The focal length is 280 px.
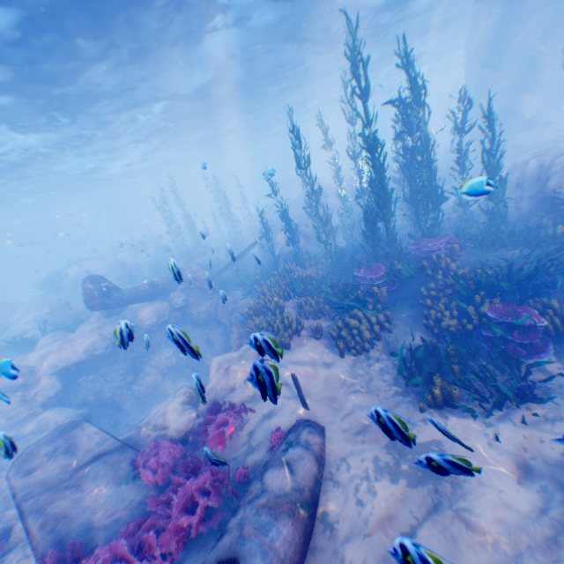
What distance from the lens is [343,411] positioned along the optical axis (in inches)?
255

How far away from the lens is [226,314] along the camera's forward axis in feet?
49.3

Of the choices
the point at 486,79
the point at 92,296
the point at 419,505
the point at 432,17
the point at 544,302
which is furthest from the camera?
the point at 486,79

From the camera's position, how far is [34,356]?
14.5m

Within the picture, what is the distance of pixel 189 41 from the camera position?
1408cm

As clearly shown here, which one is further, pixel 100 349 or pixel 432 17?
pixel 432 17

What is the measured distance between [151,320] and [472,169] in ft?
91.7

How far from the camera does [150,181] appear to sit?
56.5 m

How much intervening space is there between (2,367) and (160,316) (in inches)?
471

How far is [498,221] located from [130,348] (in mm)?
18625

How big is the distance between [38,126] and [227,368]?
20.8 m

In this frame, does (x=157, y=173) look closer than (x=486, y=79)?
No

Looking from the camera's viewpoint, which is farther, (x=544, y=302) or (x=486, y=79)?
(x=486, y=79)

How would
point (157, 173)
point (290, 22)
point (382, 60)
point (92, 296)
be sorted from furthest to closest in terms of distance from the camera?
point (157, 173) > point (382, 60) > point (290, 22) > point (92, 296)

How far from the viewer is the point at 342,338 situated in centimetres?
869

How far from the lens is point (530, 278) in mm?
7117

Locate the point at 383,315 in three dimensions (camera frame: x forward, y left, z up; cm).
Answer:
(844, -305, -102)

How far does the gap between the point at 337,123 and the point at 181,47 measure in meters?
55.7

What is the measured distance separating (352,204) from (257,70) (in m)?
13.3

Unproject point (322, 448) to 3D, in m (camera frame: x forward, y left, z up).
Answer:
(5.68, -0.81, -3.37)

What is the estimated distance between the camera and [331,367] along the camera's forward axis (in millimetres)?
7922

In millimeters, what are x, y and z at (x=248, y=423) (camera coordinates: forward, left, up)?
(6938, 835, -3480)

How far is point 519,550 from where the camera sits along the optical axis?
365cm
